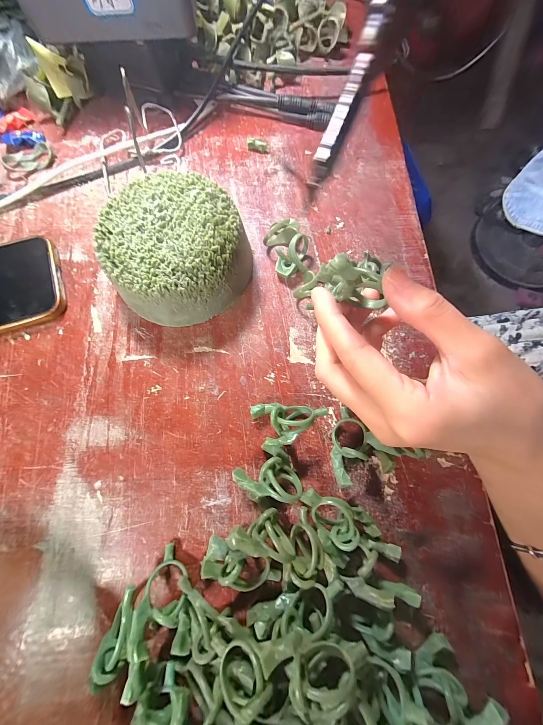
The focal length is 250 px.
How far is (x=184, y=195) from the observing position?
7.01 inches

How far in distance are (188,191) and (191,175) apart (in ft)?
0.044

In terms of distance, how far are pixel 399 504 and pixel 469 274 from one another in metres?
1.294

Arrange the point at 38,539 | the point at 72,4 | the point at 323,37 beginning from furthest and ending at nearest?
the point at 323,37, the point at 72,4, the point at 38,539

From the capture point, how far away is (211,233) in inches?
6.67

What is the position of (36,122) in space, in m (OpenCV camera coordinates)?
(-0.239, -0.244, 0.257)

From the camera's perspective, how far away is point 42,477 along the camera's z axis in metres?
0.171

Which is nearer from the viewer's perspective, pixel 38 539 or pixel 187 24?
pixel 38 539

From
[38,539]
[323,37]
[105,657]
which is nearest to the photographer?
[105,657]

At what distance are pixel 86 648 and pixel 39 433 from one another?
13.3 centimetres

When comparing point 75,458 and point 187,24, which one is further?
point 187,24

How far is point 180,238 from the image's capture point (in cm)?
16.9

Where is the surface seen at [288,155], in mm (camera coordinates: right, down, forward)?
(16, -204, 249)

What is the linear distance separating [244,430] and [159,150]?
27.0cm

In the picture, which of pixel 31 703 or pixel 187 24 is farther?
pixel 187 24

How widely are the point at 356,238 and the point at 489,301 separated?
1.210 metres

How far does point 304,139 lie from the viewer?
0.837 feet

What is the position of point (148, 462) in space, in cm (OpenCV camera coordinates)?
(-8.5, 6.9, 17.4)

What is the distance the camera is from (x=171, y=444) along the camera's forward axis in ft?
0.582

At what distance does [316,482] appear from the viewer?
0.561 ft

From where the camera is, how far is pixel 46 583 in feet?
0.509

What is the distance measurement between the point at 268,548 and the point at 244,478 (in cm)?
3.8

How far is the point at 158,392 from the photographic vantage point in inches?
7.36
